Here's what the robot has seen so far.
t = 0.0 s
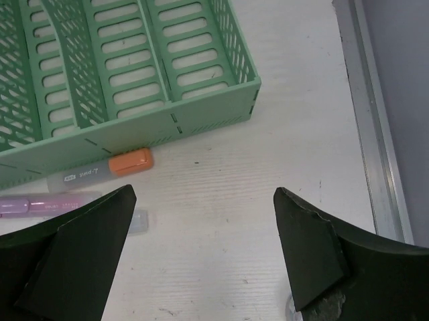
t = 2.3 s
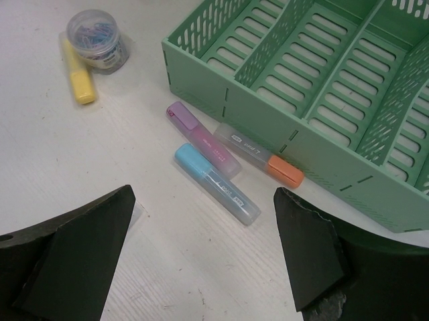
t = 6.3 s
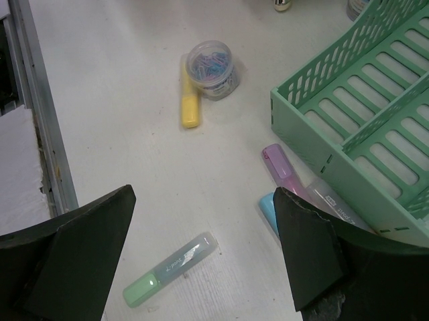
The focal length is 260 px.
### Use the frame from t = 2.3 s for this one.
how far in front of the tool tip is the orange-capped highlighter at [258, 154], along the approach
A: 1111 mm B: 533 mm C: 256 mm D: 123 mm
D

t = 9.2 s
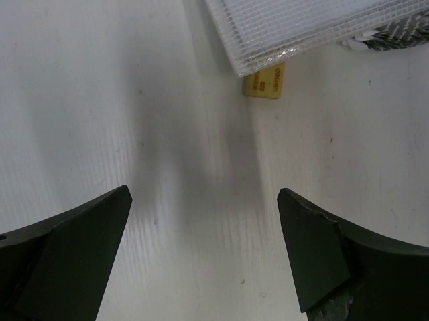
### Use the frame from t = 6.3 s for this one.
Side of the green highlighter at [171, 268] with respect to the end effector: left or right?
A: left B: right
A

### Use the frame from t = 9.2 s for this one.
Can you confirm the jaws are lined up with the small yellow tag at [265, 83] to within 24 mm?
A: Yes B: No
B

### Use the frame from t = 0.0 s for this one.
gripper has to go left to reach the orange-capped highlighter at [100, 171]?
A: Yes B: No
A

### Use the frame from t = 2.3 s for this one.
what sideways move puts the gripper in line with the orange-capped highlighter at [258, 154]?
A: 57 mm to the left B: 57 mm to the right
B

